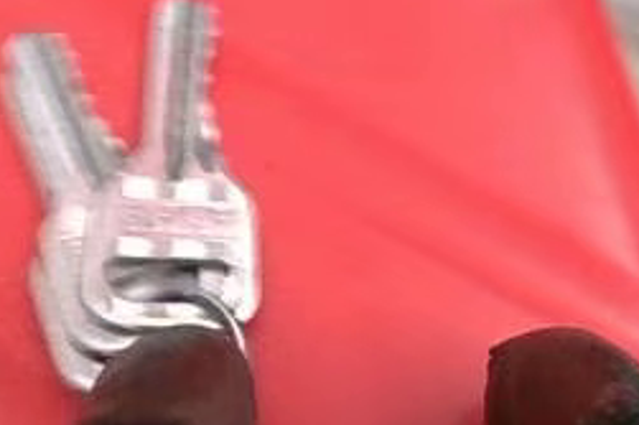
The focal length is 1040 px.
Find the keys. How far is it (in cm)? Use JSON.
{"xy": [133, 227], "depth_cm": 12.2}
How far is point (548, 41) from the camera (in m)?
0.135
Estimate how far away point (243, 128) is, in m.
0.134
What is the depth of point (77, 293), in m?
0.119
